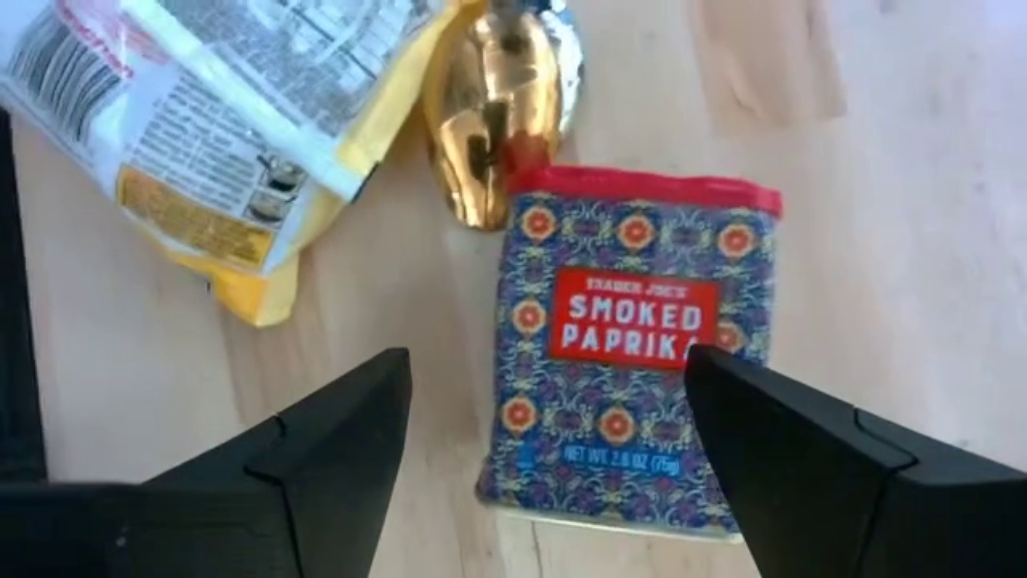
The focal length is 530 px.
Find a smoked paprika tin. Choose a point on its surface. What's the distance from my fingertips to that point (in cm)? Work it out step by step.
Where the fingertips would meet: at (562, 375), depth: about 10.9 cm
Smoked paprika tin: at (636, 267), depth: about 12.0 cm
Forward = object depth - fingertip depth = 12.0 - 10.9 = 1.1 cm
Right of the fingertips: about 1.8 cm
Down from the fingertips: about -2.3 cm
Total distance = sqrt(forward^2 + right^2 + down^2) = sqrt(1.1^2 + 1.8^2 + (-2.3)^2) = 3.1 cm
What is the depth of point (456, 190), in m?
0.16
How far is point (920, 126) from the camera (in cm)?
16.3
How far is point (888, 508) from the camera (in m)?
0.06
